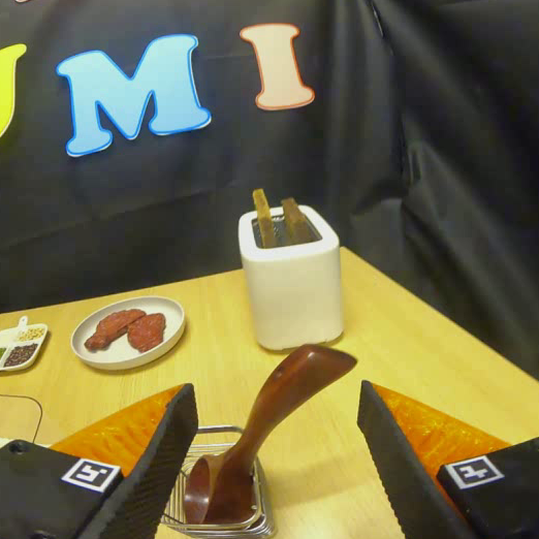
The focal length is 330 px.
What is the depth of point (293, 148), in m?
0.824
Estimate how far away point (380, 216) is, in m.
0.910
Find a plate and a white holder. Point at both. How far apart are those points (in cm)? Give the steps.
Plate: at (120, 357), depth ≈ 44.4 cm
White holder: at (294, 273), depth ≈ 38.2 cm
Difference in the image plane ≈ 30.2 cm
Depth difference = 44.4 - 38.2 = 6.2 cm
Total distance = √(difference in the image plane² + depth difference²) = √(30.2² + 6.2²) = 30.8 cm
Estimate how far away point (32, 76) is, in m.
0.527
